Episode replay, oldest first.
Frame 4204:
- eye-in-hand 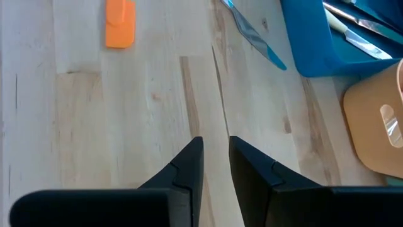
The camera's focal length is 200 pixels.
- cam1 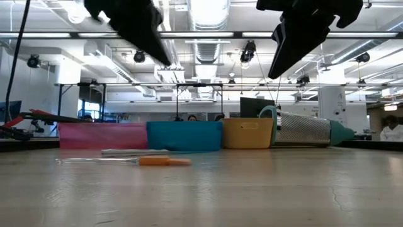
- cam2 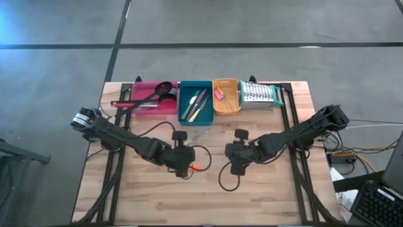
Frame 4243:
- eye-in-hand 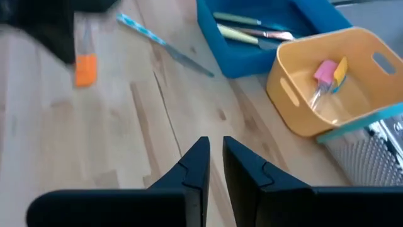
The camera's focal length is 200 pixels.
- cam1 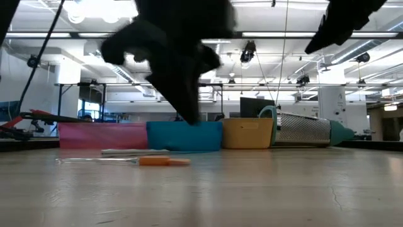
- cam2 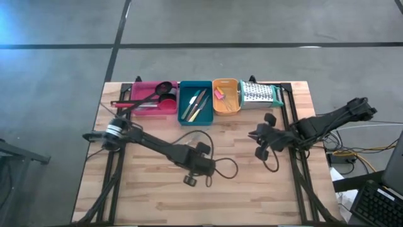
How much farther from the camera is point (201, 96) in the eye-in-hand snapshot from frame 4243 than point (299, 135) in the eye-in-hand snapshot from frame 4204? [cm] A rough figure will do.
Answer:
8 cm
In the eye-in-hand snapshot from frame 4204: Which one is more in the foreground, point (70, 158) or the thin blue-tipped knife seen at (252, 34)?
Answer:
point (70, 158)
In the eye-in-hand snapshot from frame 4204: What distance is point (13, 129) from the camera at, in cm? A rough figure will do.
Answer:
19 cm
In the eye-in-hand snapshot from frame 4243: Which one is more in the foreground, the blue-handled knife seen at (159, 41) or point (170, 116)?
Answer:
point (170, 116)
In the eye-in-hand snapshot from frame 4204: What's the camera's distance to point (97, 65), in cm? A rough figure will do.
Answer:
22 cm
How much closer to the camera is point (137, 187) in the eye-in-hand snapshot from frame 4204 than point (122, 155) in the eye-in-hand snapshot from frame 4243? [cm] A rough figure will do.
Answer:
7 cm
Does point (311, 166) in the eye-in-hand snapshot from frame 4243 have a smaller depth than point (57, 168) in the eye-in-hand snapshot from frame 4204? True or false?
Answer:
false
